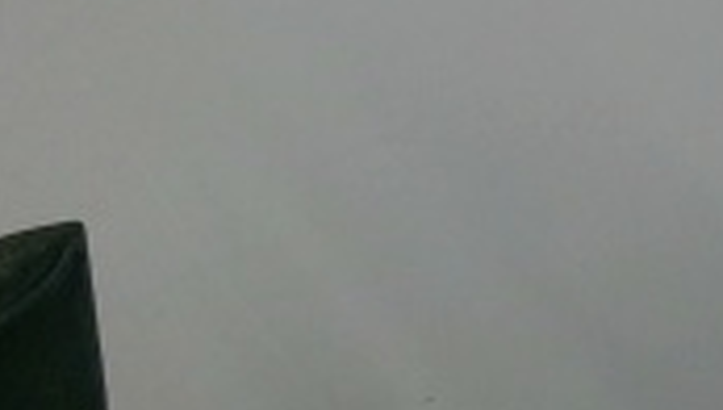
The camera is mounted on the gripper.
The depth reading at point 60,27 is twenty-three centimetres.
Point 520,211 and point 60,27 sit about twelve centimetres from each other.
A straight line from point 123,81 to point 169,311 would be six centimetres long.
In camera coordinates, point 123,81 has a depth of twenty-two centimetres.
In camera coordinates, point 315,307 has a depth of nineteen centimetres.
